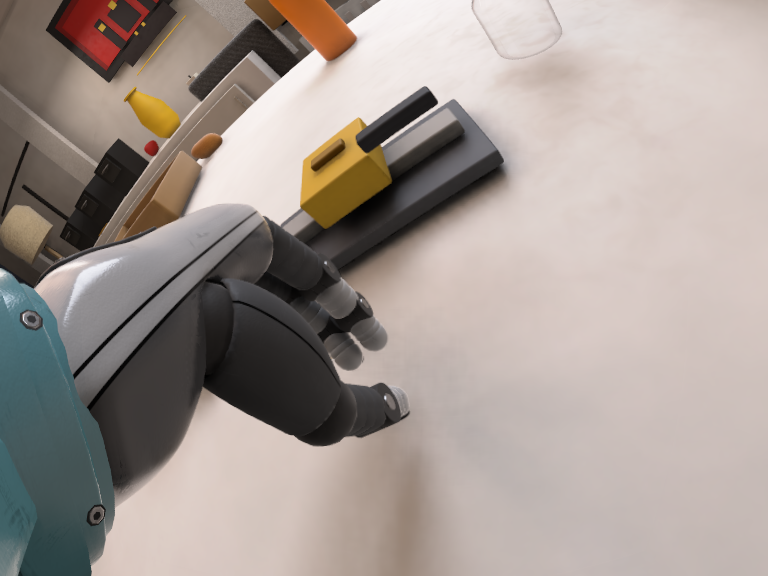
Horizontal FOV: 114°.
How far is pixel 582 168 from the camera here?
0.198m

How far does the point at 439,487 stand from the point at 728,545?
0.415 ft

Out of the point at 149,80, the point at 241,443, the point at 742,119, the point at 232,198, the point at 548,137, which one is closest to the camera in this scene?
the point at 742,119

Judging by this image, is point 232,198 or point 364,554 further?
point 232,198

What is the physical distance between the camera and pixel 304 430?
0.099 meters

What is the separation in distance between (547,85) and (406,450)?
10.86 inches

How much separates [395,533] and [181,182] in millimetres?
926

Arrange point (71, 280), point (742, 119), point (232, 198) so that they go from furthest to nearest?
point (232, 198) → point (742, 119) → point (71, 280)

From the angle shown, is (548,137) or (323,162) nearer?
(548,137)

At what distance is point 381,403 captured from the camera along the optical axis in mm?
133

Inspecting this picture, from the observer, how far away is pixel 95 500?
0.039 meters

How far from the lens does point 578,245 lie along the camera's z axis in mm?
177

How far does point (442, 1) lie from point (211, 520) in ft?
2.538

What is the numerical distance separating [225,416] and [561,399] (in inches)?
10.10

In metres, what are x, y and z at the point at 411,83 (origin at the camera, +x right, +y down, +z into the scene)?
(0.032, -0.235, 0.401)

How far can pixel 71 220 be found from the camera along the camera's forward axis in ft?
6.362

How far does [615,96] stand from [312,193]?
0.220 m

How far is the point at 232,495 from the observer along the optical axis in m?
0.236

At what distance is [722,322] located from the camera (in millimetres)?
114

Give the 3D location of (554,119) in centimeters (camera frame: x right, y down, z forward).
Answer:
(11.8, -11.6, 23.2)

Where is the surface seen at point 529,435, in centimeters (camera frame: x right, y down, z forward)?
(6.1, 6.2, 14.7)

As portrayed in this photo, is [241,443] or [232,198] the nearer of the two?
[241,443]

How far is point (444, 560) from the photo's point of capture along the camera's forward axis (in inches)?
5.38
